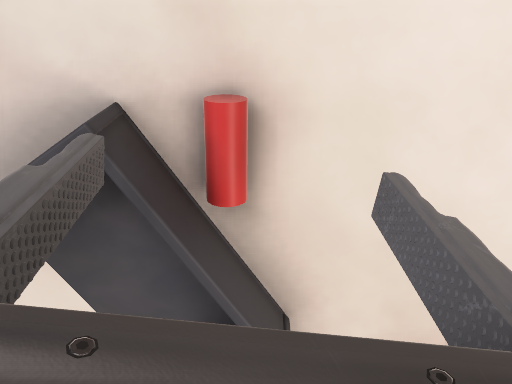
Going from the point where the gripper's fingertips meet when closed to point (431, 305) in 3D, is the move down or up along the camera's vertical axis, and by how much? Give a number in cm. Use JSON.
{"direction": "down", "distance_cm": 4.5}

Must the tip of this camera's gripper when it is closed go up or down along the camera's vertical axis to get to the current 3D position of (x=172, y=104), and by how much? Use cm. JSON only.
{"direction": "up", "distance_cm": 4.7}

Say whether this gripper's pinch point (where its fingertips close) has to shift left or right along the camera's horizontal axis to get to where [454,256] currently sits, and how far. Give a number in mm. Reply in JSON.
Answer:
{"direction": "right", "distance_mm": 68}

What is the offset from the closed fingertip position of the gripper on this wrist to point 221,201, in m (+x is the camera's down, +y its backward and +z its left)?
(0.013, -0.062, 0.015)

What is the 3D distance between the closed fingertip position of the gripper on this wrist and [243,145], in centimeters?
5.8

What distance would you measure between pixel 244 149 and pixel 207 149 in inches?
0.87

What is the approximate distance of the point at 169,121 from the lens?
0.28 m

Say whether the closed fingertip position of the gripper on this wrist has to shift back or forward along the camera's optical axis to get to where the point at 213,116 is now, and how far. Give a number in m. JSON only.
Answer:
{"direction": "forward", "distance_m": 0.042}

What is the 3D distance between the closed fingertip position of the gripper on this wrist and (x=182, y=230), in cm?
6.9

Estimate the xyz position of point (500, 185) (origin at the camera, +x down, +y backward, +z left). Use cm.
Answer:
(-0.4, -29.2, -16.2)

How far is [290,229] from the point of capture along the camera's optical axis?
0.31m

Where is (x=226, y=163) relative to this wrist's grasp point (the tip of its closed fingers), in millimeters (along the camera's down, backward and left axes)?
(-10, -52, 12)

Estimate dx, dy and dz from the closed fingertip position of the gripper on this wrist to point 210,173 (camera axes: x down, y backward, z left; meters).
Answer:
(-0.004, -0.058, 0.022)

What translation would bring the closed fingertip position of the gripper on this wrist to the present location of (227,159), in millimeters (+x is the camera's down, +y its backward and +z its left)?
(-12, -51, 11)

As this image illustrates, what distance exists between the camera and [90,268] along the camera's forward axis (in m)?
0.32

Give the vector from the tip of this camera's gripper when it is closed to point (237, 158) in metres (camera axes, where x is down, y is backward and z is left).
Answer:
(-0.013, -0.053, 0.005)

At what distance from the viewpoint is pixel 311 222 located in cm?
30.4

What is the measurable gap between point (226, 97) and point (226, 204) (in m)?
0.06

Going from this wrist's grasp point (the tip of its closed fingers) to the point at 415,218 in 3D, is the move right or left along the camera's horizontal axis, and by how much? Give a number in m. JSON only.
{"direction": "right", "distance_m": 0.066}
